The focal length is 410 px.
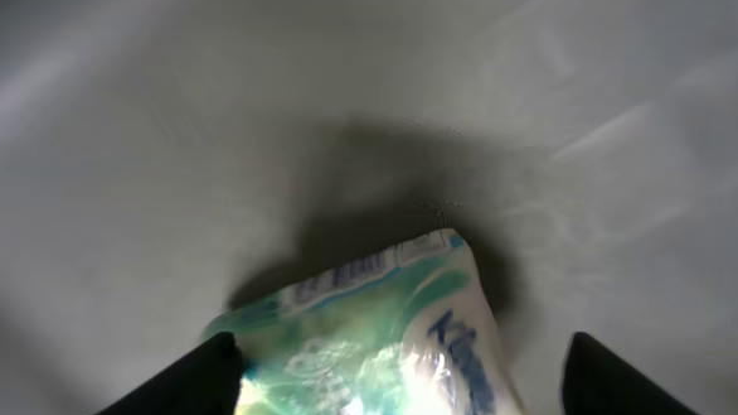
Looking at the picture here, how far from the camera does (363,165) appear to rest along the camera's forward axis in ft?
0.344

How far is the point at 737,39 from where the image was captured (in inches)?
3.53

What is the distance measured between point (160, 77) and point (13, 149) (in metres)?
0.047

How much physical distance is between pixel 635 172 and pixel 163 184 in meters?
0.122

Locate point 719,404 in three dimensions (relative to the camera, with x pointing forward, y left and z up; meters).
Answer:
(0.114, -0.103, -0.057)

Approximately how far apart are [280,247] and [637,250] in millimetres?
96

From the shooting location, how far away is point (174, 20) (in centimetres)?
9.9

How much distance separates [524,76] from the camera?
0.096 m

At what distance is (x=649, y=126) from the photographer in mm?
96

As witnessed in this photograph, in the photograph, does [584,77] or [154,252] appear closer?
[584,77]

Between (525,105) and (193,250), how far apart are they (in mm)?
95

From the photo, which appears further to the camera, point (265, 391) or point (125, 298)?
point (125, 298)

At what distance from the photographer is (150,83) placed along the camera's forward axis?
104mm

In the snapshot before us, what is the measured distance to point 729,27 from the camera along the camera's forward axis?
0.292ft

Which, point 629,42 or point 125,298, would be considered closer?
point 629,42

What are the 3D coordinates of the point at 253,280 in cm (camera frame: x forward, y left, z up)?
(11.6, 3.2, -2.1)

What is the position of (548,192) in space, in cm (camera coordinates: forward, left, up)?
(10.3, -4.6, 0.4)

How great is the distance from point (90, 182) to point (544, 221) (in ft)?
0.398

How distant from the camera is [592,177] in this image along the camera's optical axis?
0.101 meters

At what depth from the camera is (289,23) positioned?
97mm

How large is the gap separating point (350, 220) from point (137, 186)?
0.058m
